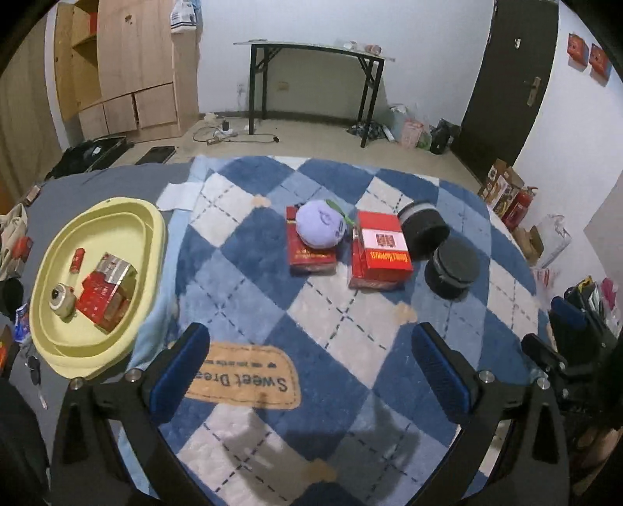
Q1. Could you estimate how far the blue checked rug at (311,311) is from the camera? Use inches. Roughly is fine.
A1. 10 in

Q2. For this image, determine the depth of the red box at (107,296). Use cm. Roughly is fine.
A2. 19 cm

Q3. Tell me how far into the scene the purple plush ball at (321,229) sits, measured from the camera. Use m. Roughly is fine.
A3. 0.26 m

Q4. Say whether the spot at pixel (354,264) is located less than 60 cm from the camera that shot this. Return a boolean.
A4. true

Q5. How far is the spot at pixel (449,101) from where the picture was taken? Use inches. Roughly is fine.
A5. 62 in

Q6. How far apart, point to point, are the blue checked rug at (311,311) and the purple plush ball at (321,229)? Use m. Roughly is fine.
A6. 0.09 m

